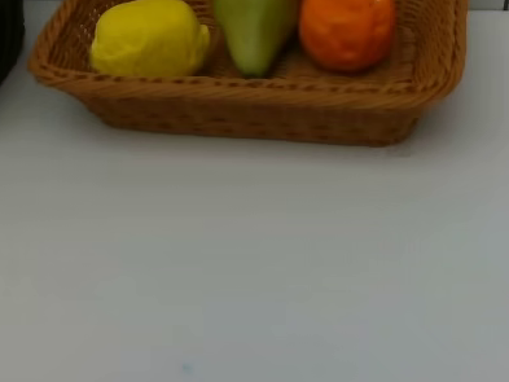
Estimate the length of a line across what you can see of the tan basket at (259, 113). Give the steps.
Physical span ~ 30.0 cm
Opposite edges: (38, 36), (466, 45)
Span in the image = sqrt((466 - 38)**2 + (45 - 36)**2) = 428 px
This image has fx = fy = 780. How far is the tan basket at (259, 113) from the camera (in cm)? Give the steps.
Depth = focal length * physical span / span in the image = 780 * 30.0 / 428 = 54.7 cm
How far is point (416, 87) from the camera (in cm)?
49.4
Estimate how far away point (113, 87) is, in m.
0.523
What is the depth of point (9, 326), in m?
0.477
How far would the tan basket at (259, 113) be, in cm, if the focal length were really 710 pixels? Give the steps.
Depth = focal length * physical span / span in the image = 710 * 30.0 / 428 = 49.8 cm
